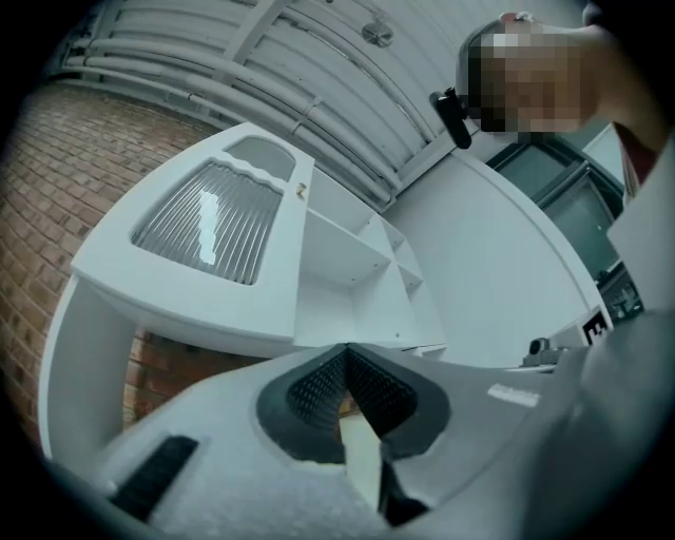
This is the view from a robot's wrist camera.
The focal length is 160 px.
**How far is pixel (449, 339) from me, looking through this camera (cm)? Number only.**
78.1

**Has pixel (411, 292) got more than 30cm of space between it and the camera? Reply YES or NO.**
YES

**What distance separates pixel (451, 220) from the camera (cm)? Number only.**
101.1

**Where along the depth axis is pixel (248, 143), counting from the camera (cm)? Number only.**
34.5

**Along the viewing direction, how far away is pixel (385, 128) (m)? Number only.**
1.157

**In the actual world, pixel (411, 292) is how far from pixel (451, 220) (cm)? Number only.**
70.6

